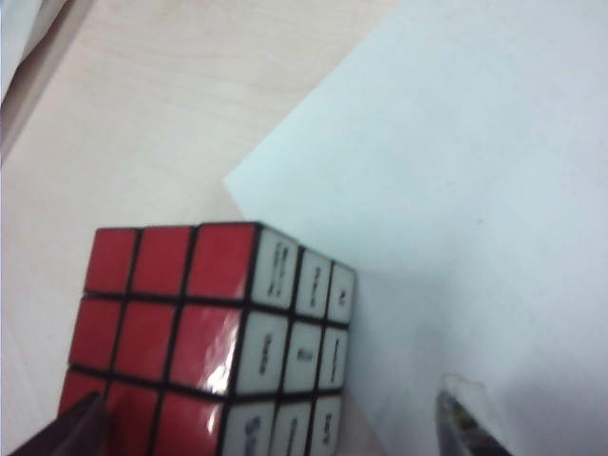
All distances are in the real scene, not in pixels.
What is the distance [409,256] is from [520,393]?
0.159 ft

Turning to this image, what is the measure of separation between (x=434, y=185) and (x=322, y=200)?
0.135ft

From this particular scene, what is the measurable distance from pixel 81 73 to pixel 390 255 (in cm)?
23.0

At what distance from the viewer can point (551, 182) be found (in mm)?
125

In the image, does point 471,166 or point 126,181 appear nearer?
point 471,166

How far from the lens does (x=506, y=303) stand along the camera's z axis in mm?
123

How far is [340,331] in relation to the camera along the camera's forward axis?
0.438 ft

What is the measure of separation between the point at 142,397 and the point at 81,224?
158 millimetres

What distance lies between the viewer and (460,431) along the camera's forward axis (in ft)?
0.283

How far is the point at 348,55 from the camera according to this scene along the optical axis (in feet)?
0.558

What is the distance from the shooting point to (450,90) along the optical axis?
0.479 feet

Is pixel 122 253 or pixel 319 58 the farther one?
pixel 319 58

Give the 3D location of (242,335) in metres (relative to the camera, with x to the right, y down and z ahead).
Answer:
(-0.014, 0.024, 0.093)

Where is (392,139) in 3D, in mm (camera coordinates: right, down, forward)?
(29, -31, 152)

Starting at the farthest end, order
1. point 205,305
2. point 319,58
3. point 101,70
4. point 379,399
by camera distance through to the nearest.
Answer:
point 101,70 > point 319,58 > point 379,399 > point 205,305

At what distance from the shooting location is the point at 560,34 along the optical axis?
133 mm

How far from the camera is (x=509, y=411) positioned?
0.382 ft

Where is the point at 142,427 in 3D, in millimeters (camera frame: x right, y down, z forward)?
(-37, 45, 97)

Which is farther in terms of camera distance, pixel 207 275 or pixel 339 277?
pixel 339 277

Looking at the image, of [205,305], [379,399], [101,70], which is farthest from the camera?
[101,70]

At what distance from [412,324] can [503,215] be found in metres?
0.043

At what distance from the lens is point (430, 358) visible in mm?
129

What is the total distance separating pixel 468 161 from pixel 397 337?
6.0cm
